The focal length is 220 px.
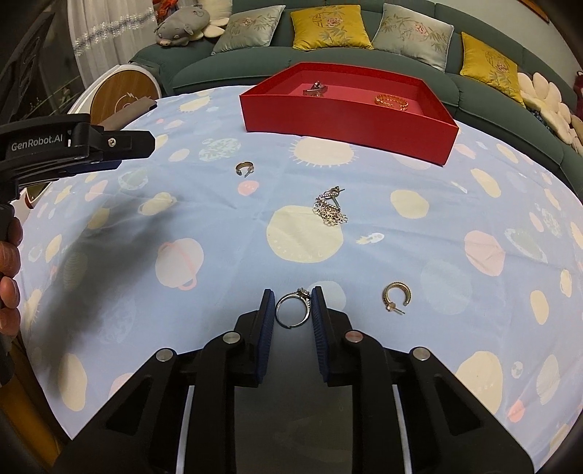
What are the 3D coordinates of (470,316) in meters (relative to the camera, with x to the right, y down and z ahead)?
(0.117, 0.052, 0.105)

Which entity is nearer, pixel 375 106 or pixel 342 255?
pixel 342 255

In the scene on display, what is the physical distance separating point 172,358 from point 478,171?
32.1 centimetres

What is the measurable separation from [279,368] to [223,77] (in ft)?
3.72

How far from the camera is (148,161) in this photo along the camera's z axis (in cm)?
24.4

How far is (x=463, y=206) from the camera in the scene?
0.16 m

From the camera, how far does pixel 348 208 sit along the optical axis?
16.6 centimetres

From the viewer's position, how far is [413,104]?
31.0 cm

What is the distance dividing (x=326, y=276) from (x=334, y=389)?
0.07 meters

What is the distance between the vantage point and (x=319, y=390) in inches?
3.74

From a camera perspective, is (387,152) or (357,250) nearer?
(357,250)

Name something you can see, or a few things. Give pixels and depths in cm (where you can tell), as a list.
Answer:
- red tray (350, 123): 20.5 cm
- solitaire ring (292, 307)
- planet-print cloth (182, 204): 18.3 cm

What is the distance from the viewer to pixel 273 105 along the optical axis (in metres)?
0.21

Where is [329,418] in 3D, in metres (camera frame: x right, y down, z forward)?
(0.019, 0.092, 0.085)

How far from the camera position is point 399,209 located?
0.16 meters

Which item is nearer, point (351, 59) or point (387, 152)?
point (387, 152)

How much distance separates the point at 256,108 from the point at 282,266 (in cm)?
18.6

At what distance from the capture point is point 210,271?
0.464 ft
